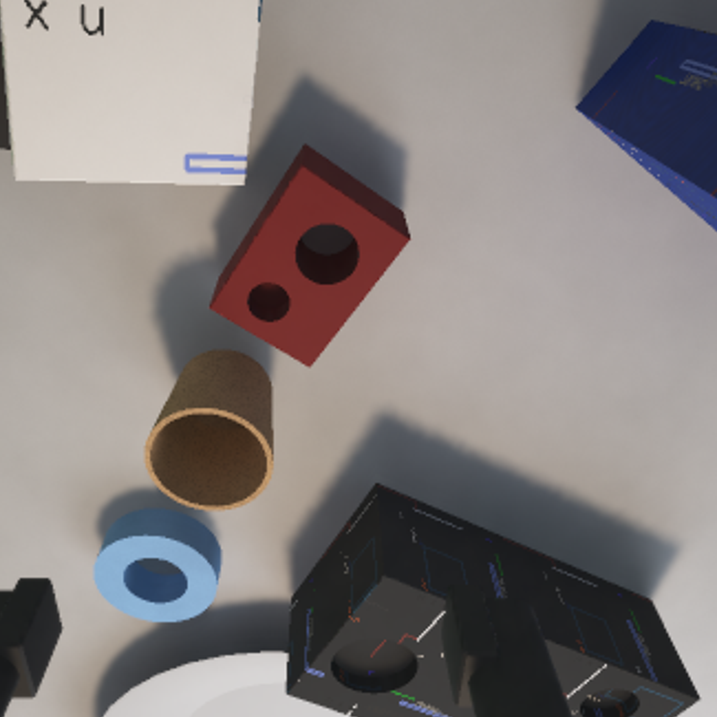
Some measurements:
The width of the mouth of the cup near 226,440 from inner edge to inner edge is 4 centimeters.
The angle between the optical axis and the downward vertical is 29 deg.
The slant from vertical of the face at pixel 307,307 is 90 deg.
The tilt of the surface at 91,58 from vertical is 67 deg.
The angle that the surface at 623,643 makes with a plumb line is 0 deg.
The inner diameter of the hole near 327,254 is 2 centimeters.
